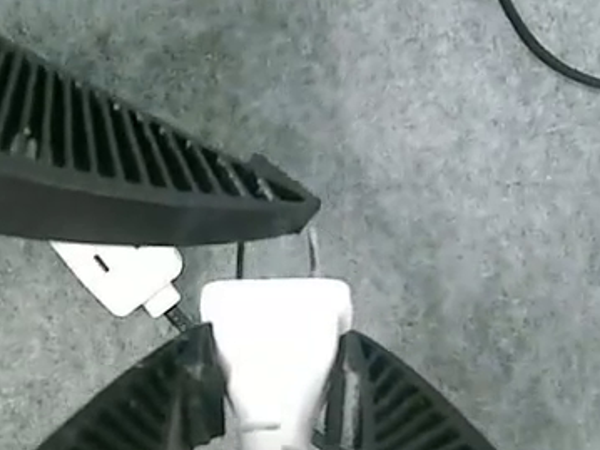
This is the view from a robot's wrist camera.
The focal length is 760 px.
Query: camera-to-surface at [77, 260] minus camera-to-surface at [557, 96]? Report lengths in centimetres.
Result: approximately -5.3 cm
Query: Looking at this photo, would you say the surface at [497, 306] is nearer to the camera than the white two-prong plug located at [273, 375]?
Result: no
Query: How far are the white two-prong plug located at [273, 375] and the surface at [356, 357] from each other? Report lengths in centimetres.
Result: approximately 1.4 cm
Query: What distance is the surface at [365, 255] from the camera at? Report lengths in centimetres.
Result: approximately 29.5 cm
